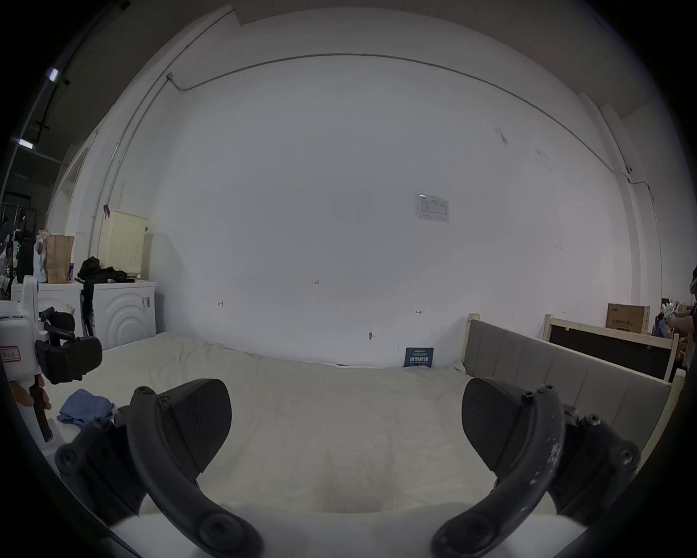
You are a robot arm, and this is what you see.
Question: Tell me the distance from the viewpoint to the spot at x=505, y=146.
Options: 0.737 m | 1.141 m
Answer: 1.141 m

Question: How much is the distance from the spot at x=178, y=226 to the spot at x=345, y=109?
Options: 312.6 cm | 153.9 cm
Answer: 153.9 cm

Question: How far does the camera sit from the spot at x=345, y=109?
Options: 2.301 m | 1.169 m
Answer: 1.169 m

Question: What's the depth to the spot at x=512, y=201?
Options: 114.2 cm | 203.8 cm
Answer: 114.2 cm

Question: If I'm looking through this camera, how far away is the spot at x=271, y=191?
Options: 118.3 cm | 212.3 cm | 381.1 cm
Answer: 118.3 cm

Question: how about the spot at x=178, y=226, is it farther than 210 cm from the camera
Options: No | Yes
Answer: No

